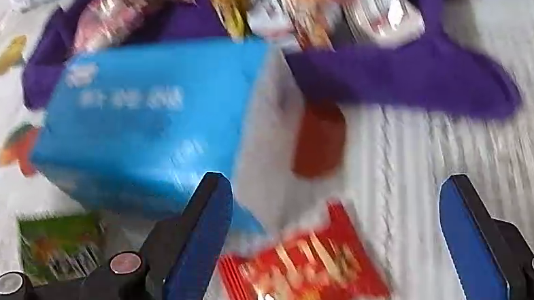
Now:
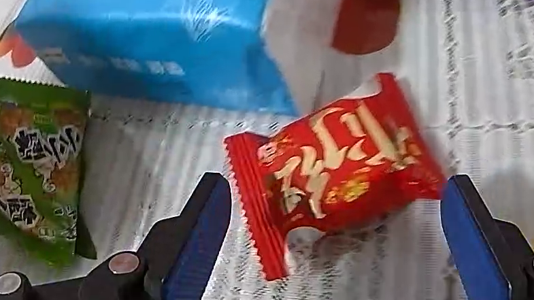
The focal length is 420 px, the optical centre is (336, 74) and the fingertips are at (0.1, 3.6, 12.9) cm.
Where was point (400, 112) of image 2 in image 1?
[344, 235]
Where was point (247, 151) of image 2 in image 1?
[233, 268]
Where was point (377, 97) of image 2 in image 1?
[325, 226]
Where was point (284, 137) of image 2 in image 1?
[258, 259]
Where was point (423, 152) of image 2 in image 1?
[363, 265]
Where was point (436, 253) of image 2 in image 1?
out of view
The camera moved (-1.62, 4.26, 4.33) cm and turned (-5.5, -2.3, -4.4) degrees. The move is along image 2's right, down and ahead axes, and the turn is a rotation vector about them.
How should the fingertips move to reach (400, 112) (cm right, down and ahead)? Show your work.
Same point in image 1: (344, 235)
Lens distortion: too large to triangulate
Depth by eye: about 14.3 cm
Right of the camera = (x - centre x) * depth / focal length = (400 - 336) * 14.3 / 420 = 2.2 cm
Down from the camera = (y - centre y) * depth / focal length = (112 - 74) * 14.3 / 420 = 1.3 cm
From the fingertips = (right, down, depth) - fingertips = (2.2, 1.3, 14.3) - (0.1, 3.6, 12.9) = (2.1, -2.3, 1.4) cm
If I closed now, would that point be between the fingertips? no
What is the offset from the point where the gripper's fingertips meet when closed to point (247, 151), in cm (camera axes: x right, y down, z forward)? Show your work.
Same point in image 1: (233, 268)
Lens distortion: too large to triangulate
Depth by eye: about 13.9 cm
Right of the camera = (x - centre x) * depth / focal length = (247 - 336) * 13.9 / 420 = -2.9 cm
Down from the camera = (y - centre y) * depth / focal length = (151 - 74) * 13.9 / 420 = 2.5 cm
From the fingertips = (right, down, depth) - fingertips = (-2.9, 2.5, 13.9) - (0.1, 3.6, 12.9) = (-3.0, -1.1, 1.0) cm
If I closed now, would that point be between the fingertips? maybe
